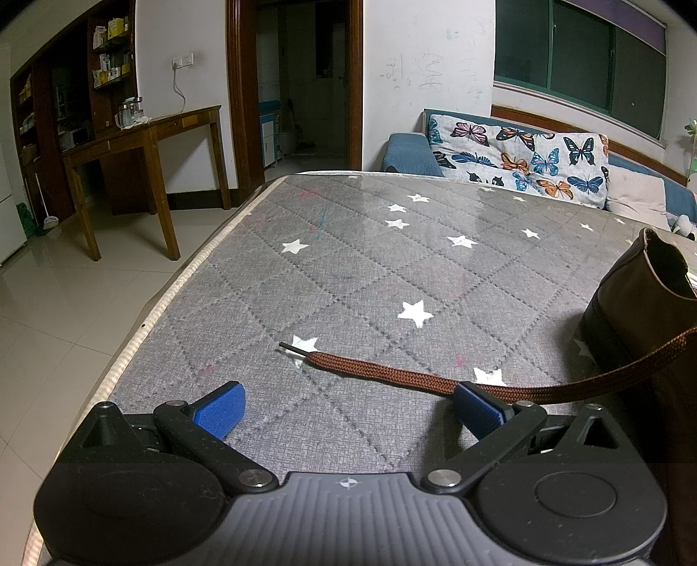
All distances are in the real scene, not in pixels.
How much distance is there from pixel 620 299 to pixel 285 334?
21.2cm

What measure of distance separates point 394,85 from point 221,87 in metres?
1.120

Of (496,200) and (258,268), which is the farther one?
(496,200)

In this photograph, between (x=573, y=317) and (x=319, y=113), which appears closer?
(x=573, y=317)

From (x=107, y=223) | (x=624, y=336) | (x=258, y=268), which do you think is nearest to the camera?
(x=624, y=336)

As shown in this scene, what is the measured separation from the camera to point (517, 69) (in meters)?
1.802

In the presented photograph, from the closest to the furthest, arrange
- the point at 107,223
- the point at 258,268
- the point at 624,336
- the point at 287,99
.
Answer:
the point at 624,336
the point at 258,268
the point at 107,223
the point at 287,99

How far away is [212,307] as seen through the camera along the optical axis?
211mm

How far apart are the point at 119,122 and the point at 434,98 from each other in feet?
6.521

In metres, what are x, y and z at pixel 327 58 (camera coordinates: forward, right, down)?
(3.042, -0.273, -2.973)

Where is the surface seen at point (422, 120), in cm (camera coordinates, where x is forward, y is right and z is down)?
(167.5, 43.2, -111.2)

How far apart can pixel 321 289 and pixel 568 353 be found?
17.6 centimetres

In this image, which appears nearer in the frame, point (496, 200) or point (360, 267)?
point (360, 267)

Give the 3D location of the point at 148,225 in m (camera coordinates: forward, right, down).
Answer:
(2.089, -1.553, -0.624)

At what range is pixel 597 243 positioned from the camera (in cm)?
31.7

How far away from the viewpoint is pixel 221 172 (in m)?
1.990

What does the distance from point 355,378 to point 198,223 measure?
2226 millimetres

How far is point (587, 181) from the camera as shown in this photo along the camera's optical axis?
55.30 inches

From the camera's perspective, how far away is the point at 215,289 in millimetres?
228

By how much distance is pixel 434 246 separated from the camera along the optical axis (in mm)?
283

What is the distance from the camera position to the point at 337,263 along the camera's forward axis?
0.841 feet

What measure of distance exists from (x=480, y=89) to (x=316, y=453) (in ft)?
6.788

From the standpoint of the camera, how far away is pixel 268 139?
2.785 meters
